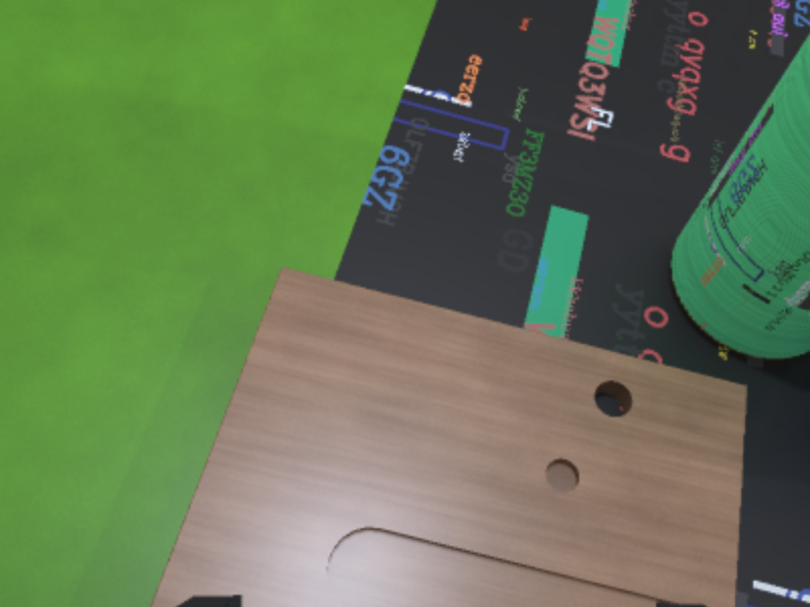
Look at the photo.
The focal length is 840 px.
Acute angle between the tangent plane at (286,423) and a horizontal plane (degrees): 0
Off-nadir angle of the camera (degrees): 29
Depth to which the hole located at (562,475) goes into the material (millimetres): 4
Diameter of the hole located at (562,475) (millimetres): 11
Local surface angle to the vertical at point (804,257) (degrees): 0
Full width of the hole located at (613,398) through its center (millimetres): 13
